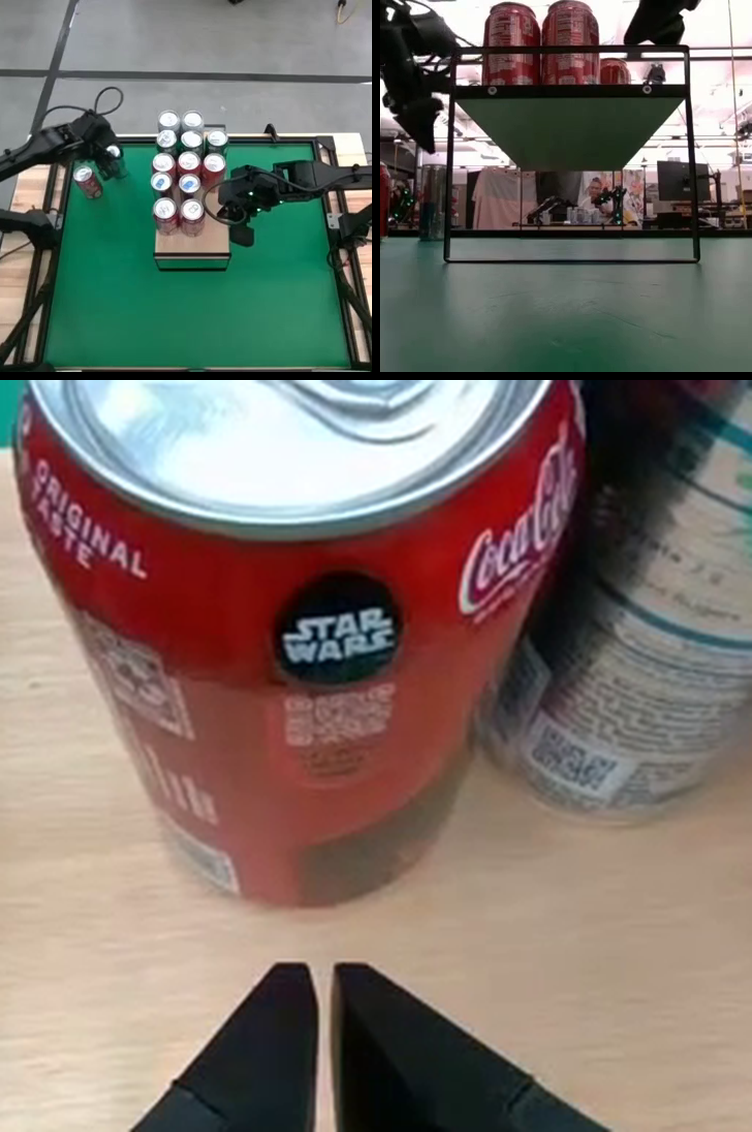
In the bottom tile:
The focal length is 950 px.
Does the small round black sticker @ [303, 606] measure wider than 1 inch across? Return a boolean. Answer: false
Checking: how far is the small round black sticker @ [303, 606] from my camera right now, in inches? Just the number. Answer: 3.7
